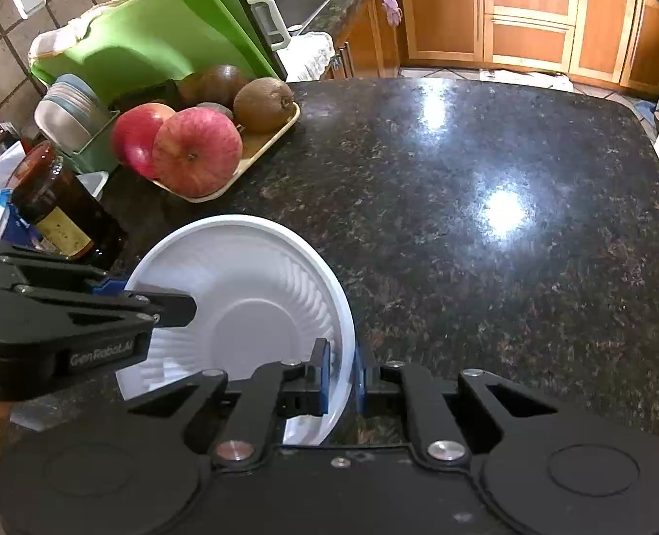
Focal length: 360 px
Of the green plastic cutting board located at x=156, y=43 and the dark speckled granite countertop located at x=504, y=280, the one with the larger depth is the green plastic cutting board.
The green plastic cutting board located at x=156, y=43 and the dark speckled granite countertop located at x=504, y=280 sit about forty-seven centimetres from each other.
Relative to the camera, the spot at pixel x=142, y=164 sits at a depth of thirty-one centimetres.
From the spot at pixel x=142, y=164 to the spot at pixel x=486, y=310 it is thirty-two centimetres.
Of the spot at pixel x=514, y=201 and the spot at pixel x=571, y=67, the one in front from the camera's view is the spot at pixel x=514, y=201.
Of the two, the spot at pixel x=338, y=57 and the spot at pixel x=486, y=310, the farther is the spot at pixel x=338, y=57.
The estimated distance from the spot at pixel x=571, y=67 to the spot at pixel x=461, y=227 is two hundred forty-eight centimetres.
